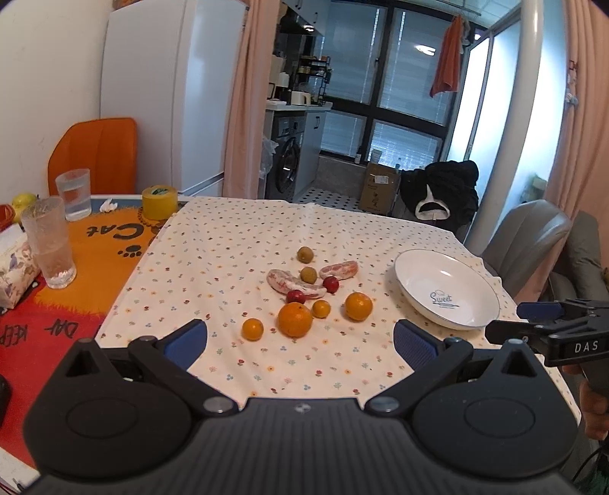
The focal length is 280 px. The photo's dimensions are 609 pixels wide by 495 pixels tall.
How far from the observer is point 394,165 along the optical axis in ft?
9.140

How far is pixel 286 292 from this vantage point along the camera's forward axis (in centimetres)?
39.3

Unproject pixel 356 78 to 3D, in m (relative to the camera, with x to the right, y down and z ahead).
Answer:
(0.558, -1.814, 2.474)

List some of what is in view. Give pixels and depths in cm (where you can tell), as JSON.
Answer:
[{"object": "yellow tape roll", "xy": [160, 197], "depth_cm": 51.2}, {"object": "white plate", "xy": [415, 281], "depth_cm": 46.4}, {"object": "orange chair", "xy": [91, 155], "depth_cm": 86.1}, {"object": "grey chair", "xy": [529, 239]}]

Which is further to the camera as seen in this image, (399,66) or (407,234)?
(399,66)

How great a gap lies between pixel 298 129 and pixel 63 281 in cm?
201.8

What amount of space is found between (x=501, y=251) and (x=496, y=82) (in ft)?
3.777

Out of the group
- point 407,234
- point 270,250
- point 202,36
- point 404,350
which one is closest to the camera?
point 404,350

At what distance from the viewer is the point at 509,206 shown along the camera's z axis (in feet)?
3.896

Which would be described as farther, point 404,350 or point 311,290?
point 311,290

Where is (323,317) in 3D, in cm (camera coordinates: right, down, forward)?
(2.8, 8.2, 36.7)

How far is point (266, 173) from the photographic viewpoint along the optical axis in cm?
170.0

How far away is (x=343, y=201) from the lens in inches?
110.09

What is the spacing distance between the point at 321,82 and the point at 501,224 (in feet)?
7.311

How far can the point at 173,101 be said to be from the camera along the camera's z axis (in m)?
0.842

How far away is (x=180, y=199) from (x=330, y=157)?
8.092 feet

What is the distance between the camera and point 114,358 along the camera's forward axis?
2.97 inches

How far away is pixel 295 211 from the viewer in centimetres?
63.5
